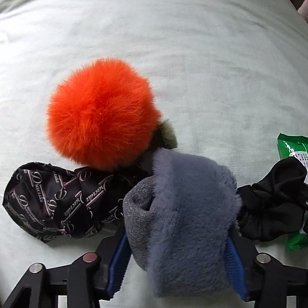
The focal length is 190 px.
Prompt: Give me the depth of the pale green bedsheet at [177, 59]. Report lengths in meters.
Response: Around 0.177 m

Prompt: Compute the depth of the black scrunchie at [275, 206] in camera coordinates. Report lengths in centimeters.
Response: Around 13.2 cm

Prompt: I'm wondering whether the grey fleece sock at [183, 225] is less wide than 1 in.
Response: No

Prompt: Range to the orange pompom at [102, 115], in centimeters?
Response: Around 8.8 cm

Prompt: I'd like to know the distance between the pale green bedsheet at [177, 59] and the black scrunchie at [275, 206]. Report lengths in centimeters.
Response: Around 16.8 cm

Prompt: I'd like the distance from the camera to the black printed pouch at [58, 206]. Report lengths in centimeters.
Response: Around 10.3 cm

